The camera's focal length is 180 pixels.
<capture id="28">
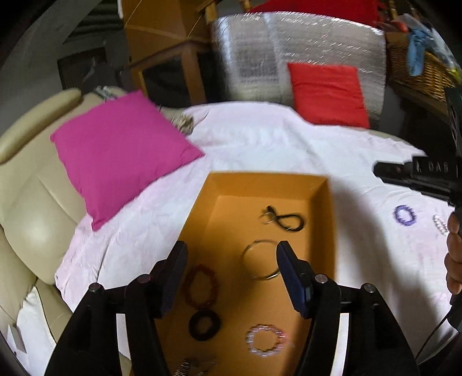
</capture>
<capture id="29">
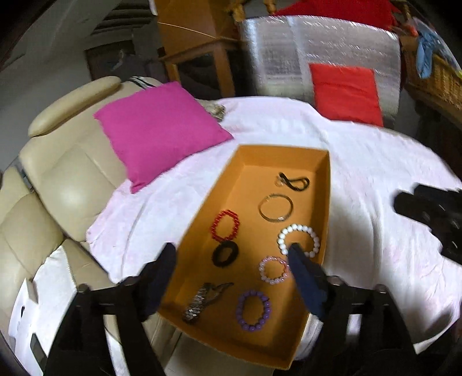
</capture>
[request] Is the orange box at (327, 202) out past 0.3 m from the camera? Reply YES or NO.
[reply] NO
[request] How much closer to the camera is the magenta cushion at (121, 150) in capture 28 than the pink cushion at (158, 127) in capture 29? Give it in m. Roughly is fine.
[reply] 0.11 m
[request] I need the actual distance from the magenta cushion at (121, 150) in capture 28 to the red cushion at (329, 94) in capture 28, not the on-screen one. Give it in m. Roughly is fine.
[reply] 0.90 m
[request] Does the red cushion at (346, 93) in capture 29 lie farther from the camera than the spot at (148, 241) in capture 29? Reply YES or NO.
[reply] YES
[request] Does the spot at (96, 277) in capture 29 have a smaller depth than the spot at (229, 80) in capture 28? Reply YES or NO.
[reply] YES
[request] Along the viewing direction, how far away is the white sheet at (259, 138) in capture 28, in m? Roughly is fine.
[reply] 0.55 m
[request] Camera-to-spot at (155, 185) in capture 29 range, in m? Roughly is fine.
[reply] 0.48 m
